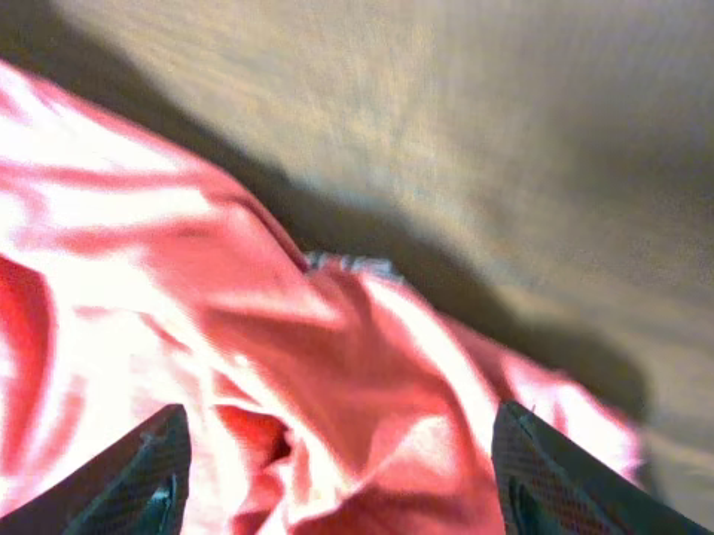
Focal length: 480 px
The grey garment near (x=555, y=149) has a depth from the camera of 20.5 centimetres.
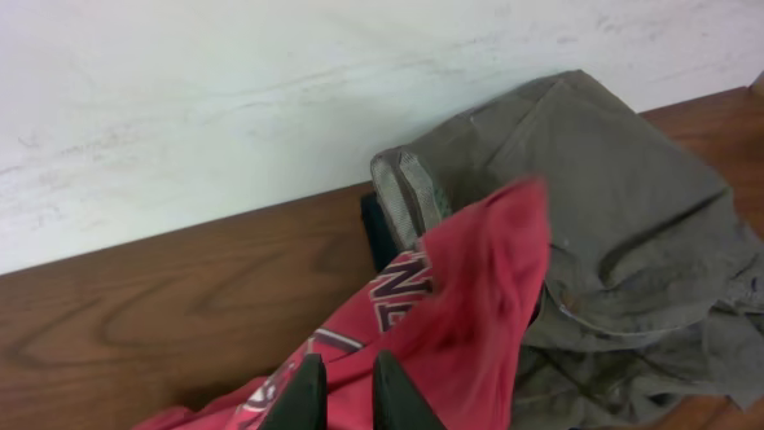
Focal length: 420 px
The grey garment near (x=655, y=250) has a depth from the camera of 31.0 centimetres.
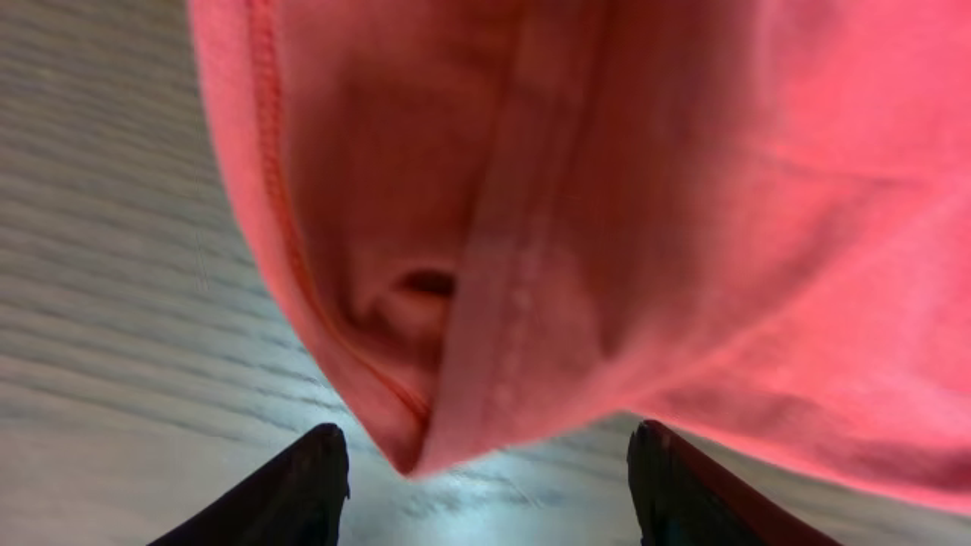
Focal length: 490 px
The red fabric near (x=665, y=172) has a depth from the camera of 11.8 centimetres.
